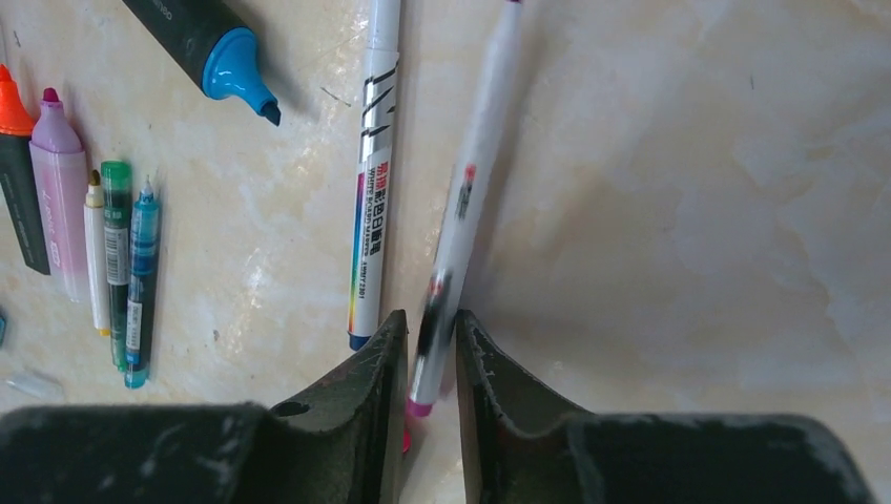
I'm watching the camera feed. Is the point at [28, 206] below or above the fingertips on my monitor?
above
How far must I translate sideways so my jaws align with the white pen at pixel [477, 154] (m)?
right by 0.013 metres
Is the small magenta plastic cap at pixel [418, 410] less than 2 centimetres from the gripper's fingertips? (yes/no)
no
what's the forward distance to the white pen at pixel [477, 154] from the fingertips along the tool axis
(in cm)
2.3 centimetres
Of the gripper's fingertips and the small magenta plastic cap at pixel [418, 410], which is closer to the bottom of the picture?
the small magenta plastic cap at pixel [418, 410]
